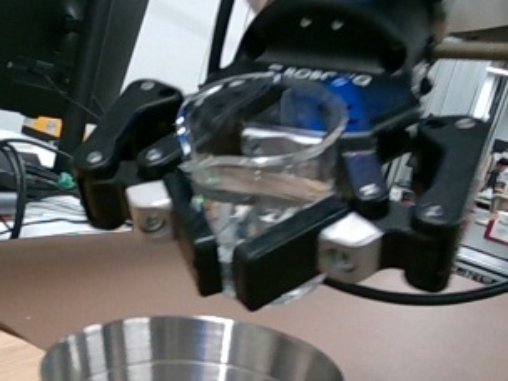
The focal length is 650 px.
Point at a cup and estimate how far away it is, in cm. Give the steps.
Location: (258, 134)
Edges: (194, 198), (335, 148)
Size in the image = sqrt((335 - 194)^2 + (198 - 148)^2) = 150 px
Actual size ≈ 4.8 cm
Depth = focal length * actual size / size in the image = 650 * 4.8 / 150 = 20.8 cm
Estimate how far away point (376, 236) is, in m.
0.19
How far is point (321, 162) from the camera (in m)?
0.20
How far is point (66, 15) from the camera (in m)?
1.08
